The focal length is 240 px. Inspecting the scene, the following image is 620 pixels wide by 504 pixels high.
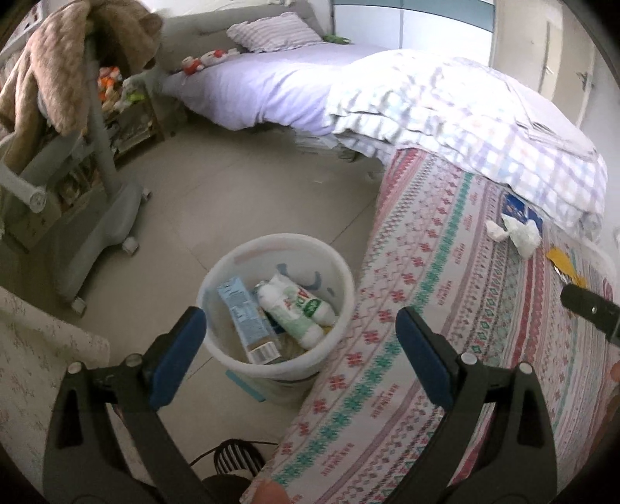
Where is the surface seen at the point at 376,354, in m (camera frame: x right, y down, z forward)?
(0.072, 0.106, 0.202)

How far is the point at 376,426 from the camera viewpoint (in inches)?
6.22

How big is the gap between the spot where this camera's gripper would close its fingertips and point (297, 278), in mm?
235

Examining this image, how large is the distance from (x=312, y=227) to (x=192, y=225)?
404 millimetres

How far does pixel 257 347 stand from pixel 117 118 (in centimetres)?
161.4

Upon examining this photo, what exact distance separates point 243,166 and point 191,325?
37.38 inches

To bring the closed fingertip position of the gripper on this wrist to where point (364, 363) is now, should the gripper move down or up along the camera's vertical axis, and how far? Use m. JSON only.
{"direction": "down", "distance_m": 0.077}

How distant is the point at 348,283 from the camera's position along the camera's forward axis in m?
0.245

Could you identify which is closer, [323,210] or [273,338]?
[273,338]

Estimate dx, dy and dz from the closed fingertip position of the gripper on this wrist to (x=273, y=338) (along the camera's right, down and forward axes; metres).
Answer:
(-0.029, 0.070, 0.118)

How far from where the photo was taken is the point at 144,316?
0.551 meters

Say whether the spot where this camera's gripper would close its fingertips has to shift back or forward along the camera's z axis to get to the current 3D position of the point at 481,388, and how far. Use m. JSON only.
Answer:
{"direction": "back", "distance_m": 0.084}

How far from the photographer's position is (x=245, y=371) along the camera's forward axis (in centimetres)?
19.7

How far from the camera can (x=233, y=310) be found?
0.263 metres

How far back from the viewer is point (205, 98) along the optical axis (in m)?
0.903

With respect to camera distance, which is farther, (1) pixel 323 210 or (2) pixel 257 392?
(1) pixel 323 210

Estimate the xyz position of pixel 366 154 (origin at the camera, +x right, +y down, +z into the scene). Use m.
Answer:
(0.169, -0.230, 0.568)

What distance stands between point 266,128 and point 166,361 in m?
1.202

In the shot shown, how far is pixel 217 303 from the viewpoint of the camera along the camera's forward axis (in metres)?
0.292

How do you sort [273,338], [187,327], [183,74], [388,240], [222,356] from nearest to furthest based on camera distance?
[187,327] < [222,356] < [273,338] < [388,240] < [183,74]

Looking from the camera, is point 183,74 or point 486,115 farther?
point 183,74

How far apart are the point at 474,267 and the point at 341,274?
18.3 centimetres

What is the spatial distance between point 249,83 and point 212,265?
637mm

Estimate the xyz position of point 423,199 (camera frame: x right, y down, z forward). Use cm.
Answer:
(18.8, -6.8, 32.6)

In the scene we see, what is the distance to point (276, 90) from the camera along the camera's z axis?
0.639 m

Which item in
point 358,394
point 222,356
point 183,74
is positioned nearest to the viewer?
point 358,394

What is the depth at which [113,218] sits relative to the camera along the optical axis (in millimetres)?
666
